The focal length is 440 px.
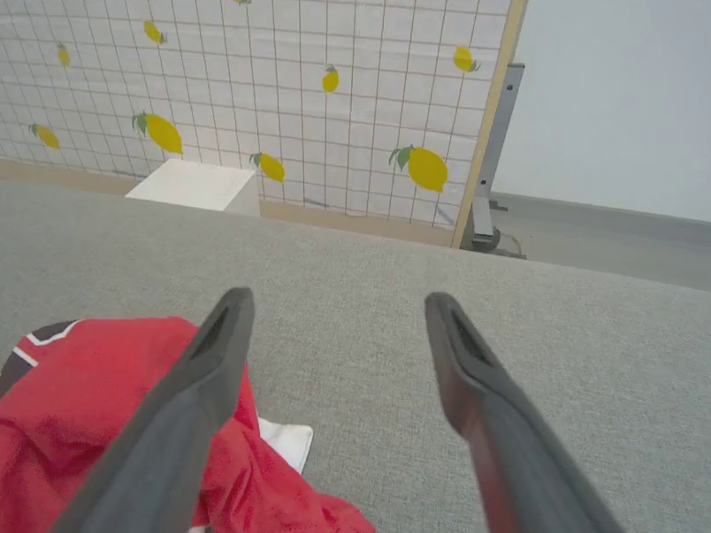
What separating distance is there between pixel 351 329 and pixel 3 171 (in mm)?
1284

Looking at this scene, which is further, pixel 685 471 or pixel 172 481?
pixel 685 471

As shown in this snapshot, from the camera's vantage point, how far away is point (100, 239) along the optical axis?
1.271 ft

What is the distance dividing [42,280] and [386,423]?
0.296m

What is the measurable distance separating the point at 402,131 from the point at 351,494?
717 millimetres

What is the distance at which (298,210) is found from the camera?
3.272ft

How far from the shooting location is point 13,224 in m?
0.402

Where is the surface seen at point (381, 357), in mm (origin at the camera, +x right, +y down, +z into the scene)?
(18, 62, 302)

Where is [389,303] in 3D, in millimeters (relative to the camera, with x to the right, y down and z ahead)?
(26, 29, 347)

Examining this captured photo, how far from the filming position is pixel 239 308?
9.6 centimetres

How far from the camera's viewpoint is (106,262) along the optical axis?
1.181 feet

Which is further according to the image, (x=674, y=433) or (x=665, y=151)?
(x=665, y=151)

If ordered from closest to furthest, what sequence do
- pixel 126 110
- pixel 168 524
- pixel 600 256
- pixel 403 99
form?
1. pixel 168 524
2. pixel 403 99
3. pixel 126 110
4. pixel 600 256

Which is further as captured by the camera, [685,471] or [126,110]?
[126,110]

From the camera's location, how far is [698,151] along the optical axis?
92.4cm

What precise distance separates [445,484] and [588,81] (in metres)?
0.904

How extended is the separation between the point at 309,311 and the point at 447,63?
23.34 inches

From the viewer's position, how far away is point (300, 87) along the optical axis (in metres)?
0.819

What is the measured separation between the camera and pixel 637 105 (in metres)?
0.891

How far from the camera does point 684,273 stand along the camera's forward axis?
99.5cm

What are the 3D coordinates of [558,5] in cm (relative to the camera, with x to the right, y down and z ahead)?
(37.2, -47.9, 81.2)

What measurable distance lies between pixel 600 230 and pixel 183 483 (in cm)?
118.9

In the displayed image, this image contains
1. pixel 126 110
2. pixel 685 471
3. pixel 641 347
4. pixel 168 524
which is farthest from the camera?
pixel 126 110
